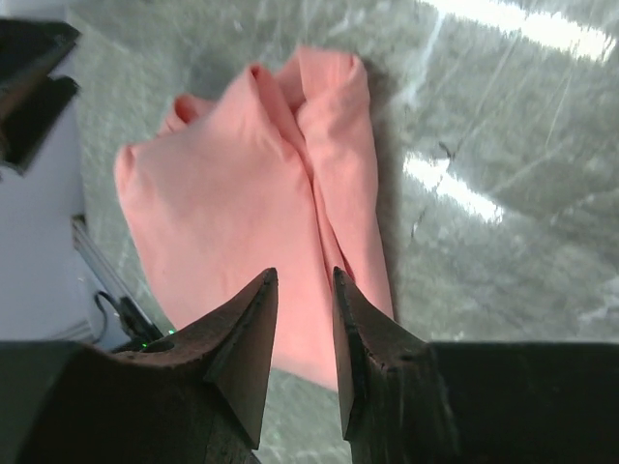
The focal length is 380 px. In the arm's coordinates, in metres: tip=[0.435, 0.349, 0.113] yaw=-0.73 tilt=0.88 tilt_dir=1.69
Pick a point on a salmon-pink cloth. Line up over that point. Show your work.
Salmon-pink cloth: at (254, 181)
Spot straight below the gripper: (421, 222)
Offset right in the image: about -0.105 m
Offset up in the image: about 0.014 m
Image right, in the arm's axes = (cos(yaw), sin(yaw)) = (cos(-0.73), sin(-0.73)) = (0.745, -0.667)
Image up, in the arm's axes = (-sin(yaw), cos(yaw)) = (0.667, 0.745)
Move = offset right * image right + offset up * image up = -0.105 * (0.745, -0.667) + 0.014 * (0.667, 0.745) = (-0.069, 0.080) m
New position = tip + move = (0.435, 0.349) + (-0.069, 0.080) = (0.366, 0.429) m
Length of the move = sqrt((-0.069)^2 + 0.080^2) = 0.106 m
Lined up before moving (within 0.02 m)? 0.106 >= 0.02, so no
